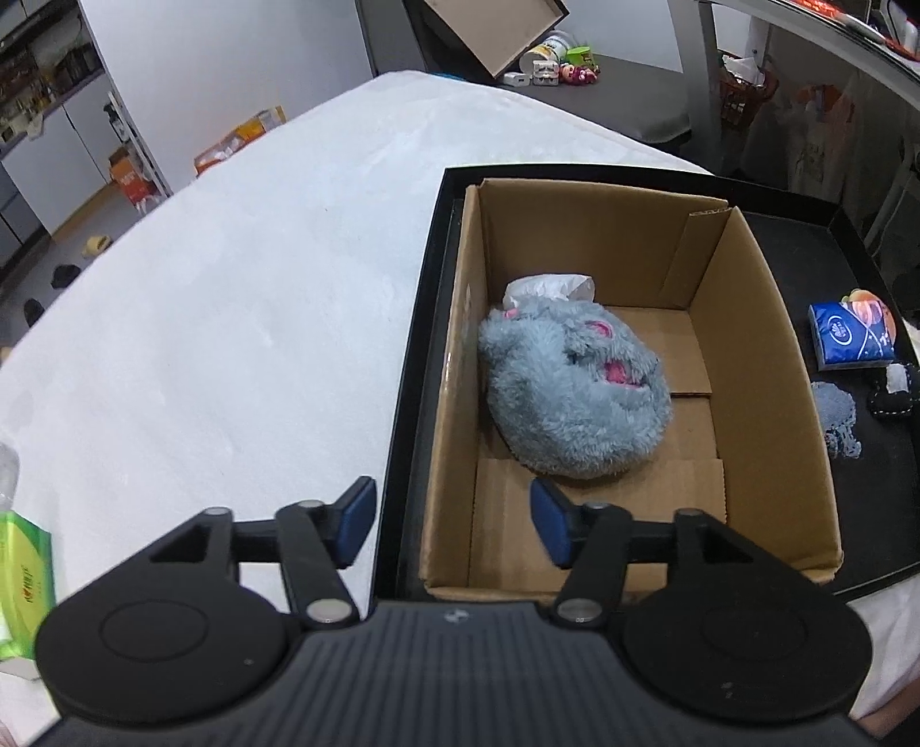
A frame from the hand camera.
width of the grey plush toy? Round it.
9 cm.
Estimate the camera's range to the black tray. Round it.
26 cm.
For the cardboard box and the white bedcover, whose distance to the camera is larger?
The white bedcover.
